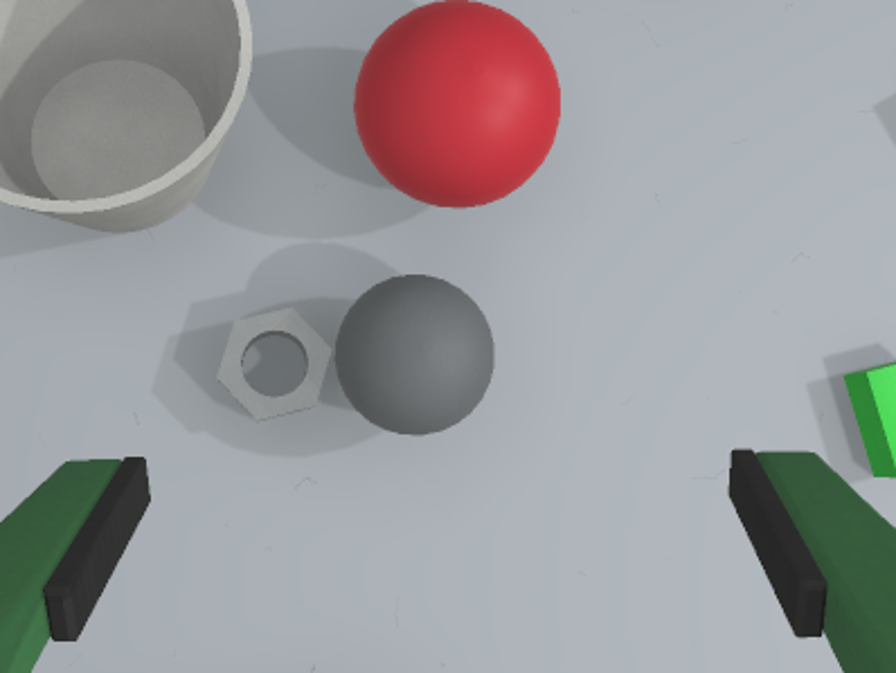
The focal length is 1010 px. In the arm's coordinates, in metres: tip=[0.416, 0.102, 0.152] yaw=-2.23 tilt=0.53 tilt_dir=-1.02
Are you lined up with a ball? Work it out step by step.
Ball: at (415, 354)
Where the gripper would land: (310, 450)
Error right in the picture ≈ 0.027 m
Error up in the picture ≈ 0.027 m
Picture right, in the arm's axes = (cos(yaw), sin(yaw)) = (cos(-2.23), sin(-2.23)) = (-0.612, -0.790)
Picture up, in the arm's axes = (-sin(yaw), cos(yaw)) = (0.790, -0.612)
Move = error right × picture right + error up × picture up = 0.027 × (-0.612, -0.790) + 0.027 × (0.790, -0.612) = (0.005, -0.038) m
Target = tip + move = (0.416, 0.102) + (0.005, -0.038) = (0.421, 0.064) m
Length of the move = √(0.005² + (-0.038)²) = 0.038 m
Lined up (within 0.02 m)? 0.038 ≥ 0.02, so no
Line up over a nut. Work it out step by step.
Nut: at (284, 329)
Where the gripper would land: (310, 450)
Error right in the picture ≈ -0.009 m
Error up in the picture ≈ 0.038 m
Picture right, in the arm's axes = (cos(yaw), sin(yaw)) = (cos(-2.23), sin(-2.23)) = (-0.612, -0.790)
Picture up, in the arm's axes = (-sin(yaw), cos(yaw)) = (0.790, -0.612)
Move = error right × picture right + error up × picture up = -0.009 × (-0.612, -0.790) + 0.038 × (0.790, -0.612) = (0.036, -0.016) m
Target = tip + move = (0.416, 0.102) + (0.036, -0.016) = (0.452, 0.086) m
Length of the move = √(0.036² + (-0.016)²) = 0.039 m
Lined up to begin with (within 0.02 m)? 0.039 ≥ 0.02, so no
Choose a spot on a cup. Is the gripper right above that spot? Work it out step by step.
Cup: at (70, 52)
Where the gripper would land: (310, 450)
Error right in the picture ≈ -0.079 m
Error up in the picture ≈ 0.128 m
Picture right, in the arm's axes = (cos(yaw), sin(yaw)) = (cos(-2.23), sin(-2.23)) = (-0.612, -0.790)
Picture up, in the arm's axes = (-sin(yaw), cos(yaw)) = (0.790, -0.612)
Move = error right × picture right + error up × picture up = -0.079 × (-0.612, -0.790) + 0.128 × (0.790, -0.612) = (0.149, -0.016) m
Target = tip + move = (0.416, 0.102) + (0.149, -0.016) = (0.565, 0.086) m
Length of the move = √(0.149² + (-0.016)²) = 0.150 m
Lined up (within 0.02 m)? 0.150 ≥ 0.02, so no
